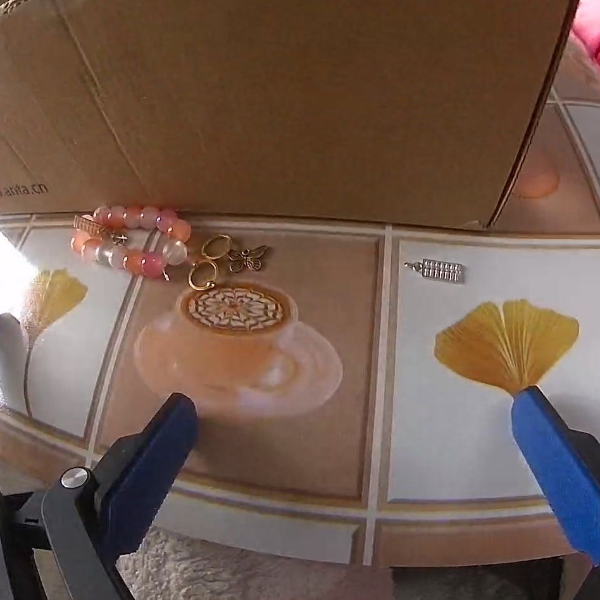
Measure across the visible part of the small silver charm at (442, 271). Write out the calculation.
True size ~ 2.2 cm
Endpoints: (404, 266), (465, 274)
Size in pixels = sqrt((465 - 404)**2 + (274 - 266)**2) = 62 px
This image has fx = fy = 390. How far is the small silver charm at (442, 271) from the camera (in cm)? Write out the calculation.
Depth = focal length * true size / size in pixels = 390 * 2.2 / 62 = 13.8 cm
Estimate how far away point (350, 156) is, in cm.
11.8
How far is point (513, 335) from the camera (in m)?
0.123
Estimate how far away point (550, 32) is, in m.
0.070
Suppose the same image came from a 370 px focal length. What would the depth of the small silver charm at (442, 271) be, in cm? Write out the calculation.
Depth = focal length * true size / size in pixels = 370 * 2.2 / 62 = 13.1 cm
